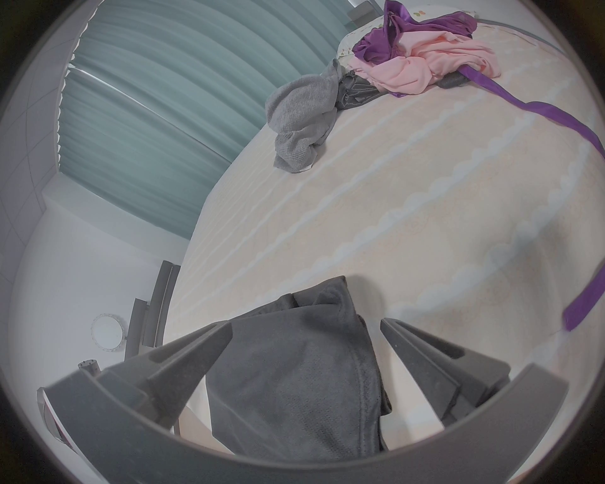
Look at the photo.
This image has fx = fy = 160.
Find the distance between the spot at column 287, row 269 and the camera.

20.9 centimetres.

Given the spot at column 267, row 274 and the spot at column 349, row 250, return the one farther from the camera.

The spot at column 267, row 274.

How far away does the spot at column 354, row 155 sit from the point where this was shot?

20.8 centimetres.

